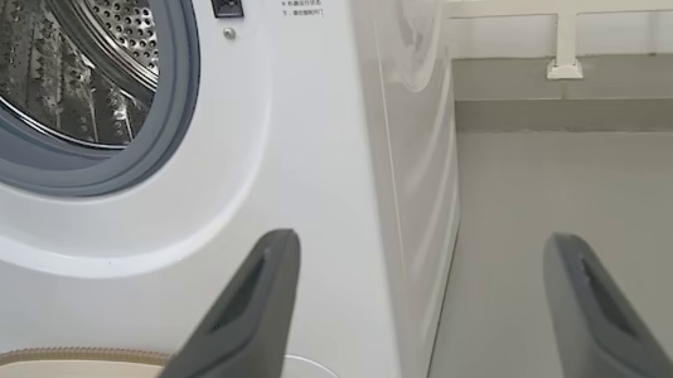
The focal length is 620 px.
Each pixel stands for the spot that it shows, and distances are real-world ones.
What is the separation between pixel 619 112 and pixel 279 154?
0.838 metres

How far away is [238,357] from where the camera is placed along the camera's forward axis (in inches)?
3.09

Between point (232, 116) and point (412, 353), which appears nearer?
point (232, 116)

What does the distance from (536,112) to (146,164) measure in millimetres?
806

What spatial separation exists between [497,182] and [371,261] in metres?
0.589

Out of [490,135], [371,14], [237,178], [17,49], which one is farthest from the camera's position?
[490,135]

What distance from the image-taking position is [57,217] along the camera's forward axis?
60.5 centimetres

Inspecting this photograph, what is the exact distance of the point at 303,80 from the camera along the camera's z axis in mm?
437

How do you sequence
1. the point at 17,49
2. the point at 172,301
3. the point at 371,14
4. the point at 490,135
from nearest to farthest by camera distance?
the point at 371,14 < the point at 172,301 < the point at 17,49 < the point at 490,135

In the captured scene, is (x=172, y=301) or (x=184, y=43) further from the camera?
(x=172, y=301)

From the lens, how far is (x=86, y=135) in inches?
25.81

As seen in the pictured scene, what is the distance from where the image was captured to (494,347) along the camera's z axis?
28.75 inches

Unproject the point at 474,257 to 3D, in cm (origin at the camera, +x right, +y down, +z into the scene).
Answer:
(19.3, 9.6, 87.3)

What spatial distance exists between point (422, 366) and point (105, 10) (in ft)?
1.815

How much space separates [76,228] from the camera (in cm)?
60.6

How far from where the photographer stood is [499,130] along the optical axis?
1.186m

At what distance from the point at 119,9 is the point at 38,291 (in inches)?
13.58

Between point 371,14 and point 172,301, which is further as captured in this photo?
point 172,301

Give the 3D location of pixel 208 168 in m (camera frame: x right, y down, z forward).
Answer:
(-0.103, -0.018, 0.524)

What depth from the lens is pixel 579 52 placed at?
126.7 centimetres

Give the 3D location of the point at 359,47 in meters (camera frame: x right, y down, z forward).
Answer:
(0.016, -0.096, 0.420)

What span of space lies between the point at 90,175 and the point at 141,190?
4.8cm

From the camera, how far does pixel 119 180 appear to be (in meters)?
0.558
